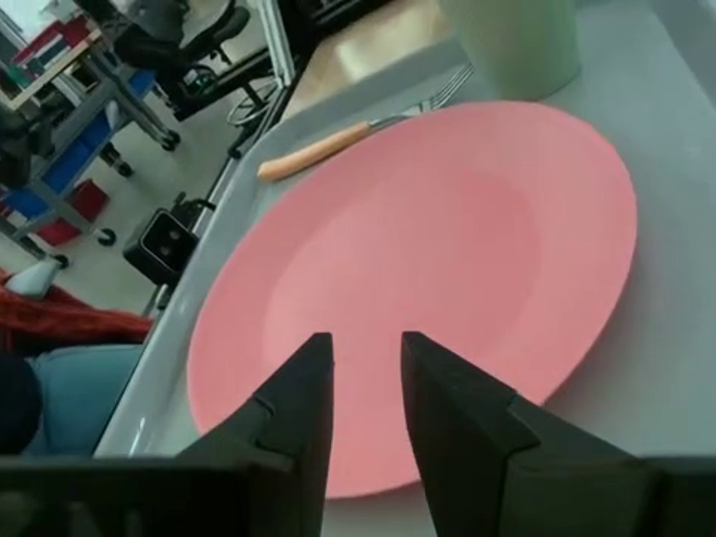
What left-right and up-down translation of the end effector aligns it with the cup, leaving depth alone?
Right by 97 mm / up by 85 mm
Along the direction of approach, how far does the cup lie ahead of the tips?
208 mm
